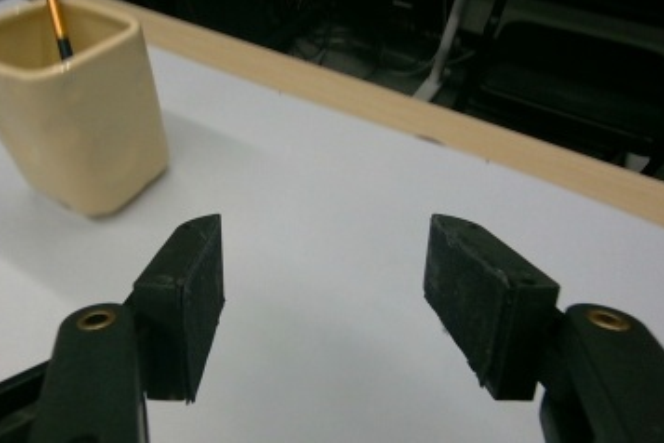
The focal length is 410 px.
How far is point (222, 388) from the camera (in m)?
0.209
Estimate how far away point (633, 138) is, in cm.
82.2
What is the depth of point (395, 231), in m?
0.285
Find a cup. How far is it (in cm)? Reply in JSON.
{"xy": [71, 110], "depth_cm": 21.4}
